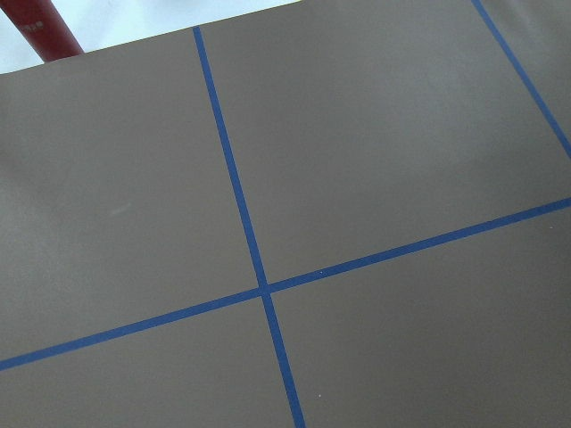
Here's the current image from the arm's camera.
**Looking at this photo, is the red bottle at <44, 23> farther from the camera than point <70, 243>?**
yes

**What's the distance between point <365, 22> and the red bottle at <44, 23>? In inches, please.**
About 18.1 in, straight-line.

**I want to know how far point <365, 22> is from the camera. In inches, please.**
The depth is 22.7 in.

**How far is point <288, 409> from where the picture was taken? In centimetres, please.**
It's about 41.0 cm away.

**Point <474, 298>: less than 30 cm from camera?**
no

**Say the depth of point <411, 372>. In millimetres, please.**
Close to 418 mm.

